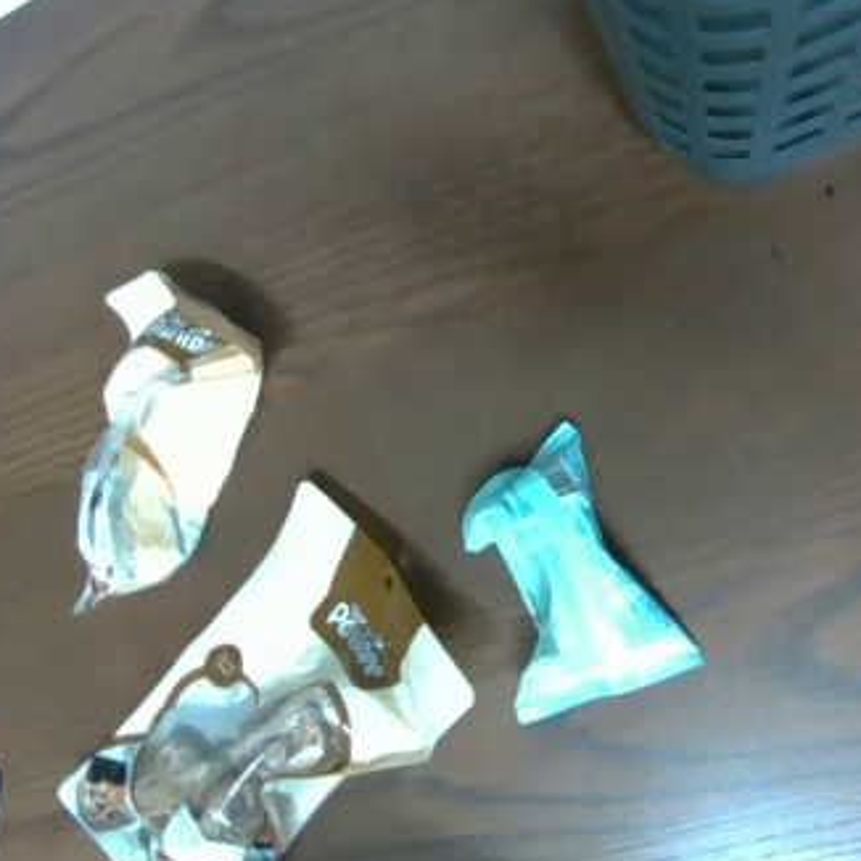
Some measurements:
From the camera's view, can you rule out the teal packet at [616, 645] being to the right of the cream packet at [183, 386]?
Answer: no
If I put my fingers on the right side of the teal packet at [616, 645], from the camera's view, are they between the teal packet at [616, 645] and the cream packet at [183, 386]?
Answer: no
